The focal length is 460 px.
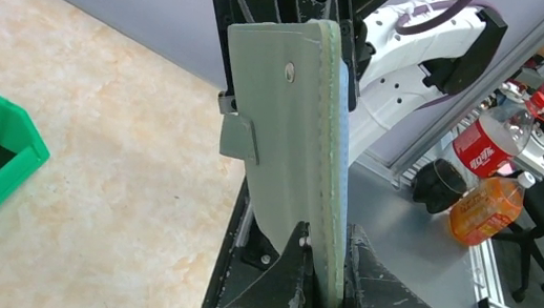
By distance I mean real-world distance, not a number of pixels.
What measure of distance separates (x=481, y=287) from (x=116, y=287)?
718 mm

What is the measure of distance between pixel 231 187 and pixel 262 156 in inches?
22.82

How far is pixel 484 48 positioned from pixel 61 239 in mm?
536

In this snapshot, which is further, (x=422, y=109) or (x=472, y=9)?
(x=422, y=109)

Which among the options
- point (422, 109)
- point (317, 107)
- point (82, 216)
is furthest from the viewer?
point (422, 109)

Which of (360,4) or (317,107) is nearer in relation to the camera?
(317,107)

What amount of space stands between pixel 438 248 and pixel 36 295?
0.72 metres

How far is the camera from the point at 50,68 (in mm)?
721

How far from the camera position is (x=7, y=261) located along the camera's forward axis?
0.52 metres

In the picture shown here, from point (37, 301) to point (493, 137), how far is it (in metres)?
0.76

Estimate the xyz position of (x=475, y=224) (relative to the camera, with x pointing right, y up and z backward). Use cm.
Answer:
(43.2, -14.9, -91.1)

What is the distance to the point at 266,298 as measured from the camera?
0.09 m

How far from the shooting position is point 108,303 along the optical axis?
53.8 centimetres

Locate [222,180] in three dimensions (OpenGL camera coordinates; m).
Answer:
(-0.076, -0.043, -0.741)

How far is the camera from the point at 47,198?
586 millimetres

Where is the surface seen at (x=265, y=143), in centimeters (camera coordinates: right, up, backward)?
(-0.2, 0.4, -16.1)

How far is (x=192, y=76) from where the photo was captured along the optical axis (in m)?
0.87

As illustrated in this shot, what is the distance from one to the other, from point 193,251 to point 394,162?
1.755 feet

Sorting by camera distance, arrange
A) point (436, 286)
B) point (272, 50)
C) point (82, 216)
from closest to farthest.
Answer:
point (272, 50)
point (82, 216)
point (436, 286)

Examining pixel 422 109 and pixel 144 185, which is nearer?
pixel 144 185

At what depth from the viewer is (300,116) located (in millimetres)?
120

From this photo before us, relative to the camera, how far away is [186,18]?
2.891 ft

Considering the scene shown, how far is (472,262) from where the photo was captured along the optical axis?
933mm
